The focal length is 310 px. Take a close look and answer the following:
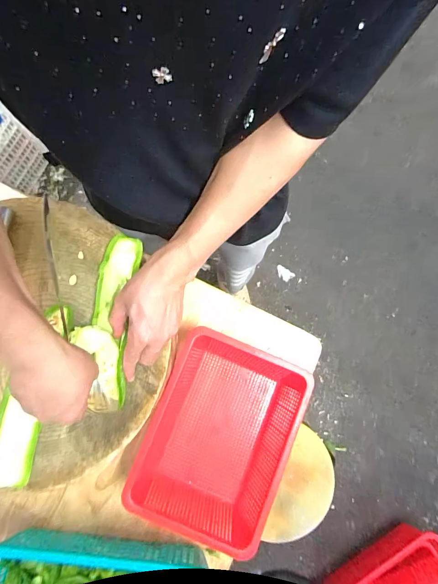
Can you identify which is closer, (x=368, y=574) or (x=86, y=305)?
(x=86, y=305)

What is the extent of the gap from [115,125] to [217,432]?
1.685 feet

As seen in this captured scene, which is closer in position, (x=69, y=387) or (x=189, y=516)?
(x=69, y=387)

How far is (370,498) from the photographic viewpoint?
1244mm

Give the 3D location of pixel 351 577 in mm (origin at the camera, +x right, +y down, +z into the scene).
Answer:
(488, 1048, 1135)

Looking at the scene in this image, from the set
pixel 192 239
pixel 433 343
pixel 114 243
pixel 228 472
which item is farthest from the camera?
pixel 433 343

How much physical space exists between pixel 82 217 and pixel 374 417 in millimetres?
1400

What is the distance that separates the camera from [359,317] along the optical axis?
1.411 metres

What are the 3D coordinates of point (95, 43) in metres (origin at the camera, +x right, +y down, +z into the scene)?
(-0.085, -0.171, 0.213)

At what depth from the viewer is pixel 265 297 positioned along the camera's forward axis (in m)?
1.400

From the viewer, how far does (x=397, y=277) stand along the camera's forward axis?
1467 mm

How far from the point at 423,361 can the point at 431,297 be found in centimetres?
32.2

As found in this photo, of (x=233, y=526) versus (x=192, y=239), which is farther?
(x=233, y=526)

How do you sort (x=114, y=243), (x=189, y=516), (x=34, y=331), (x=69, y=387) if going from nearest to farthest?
(x=34, y=331) → (x=69, y=387) → (x=114, y=243) → (x=189, y=516)

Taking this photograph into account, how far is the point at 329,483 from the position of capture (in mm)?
847

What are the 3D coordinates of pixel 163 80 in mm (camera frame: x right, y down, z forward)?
(-45, -172, 251)

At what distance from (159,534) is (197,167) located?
0.603 meters

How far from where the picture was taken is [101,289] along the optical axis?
1.427ft

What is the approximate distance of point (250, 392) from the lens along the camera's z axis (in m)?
0.589

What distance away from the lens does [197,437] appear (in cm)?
57.0

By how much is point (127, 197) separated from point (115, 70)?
13.4 cm

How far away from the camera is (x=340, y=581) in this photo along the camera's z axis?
114.5 cm

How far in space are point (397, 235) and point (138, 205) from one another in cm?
156.2
